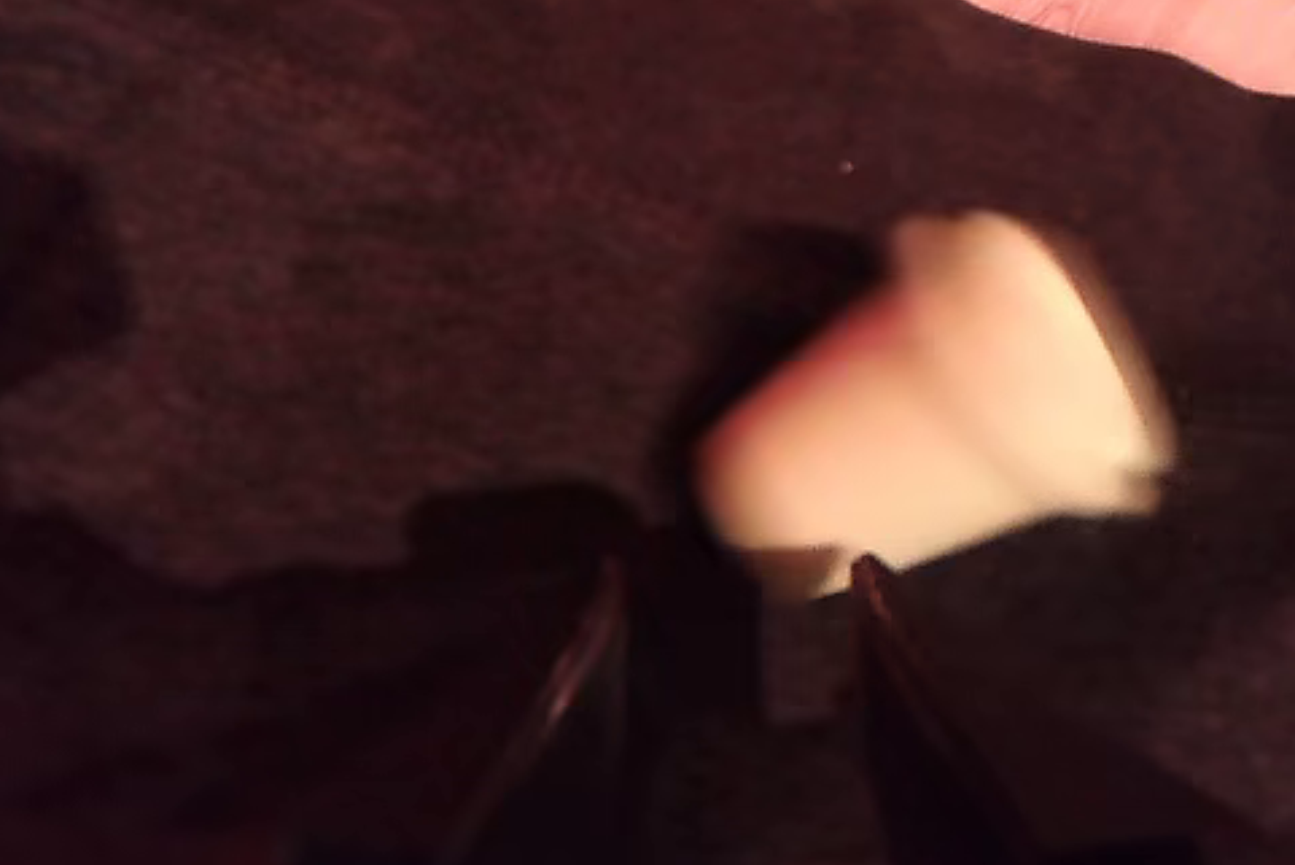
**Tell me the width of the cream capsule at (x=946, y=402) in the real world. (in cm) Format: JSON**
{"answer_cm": 3.9}

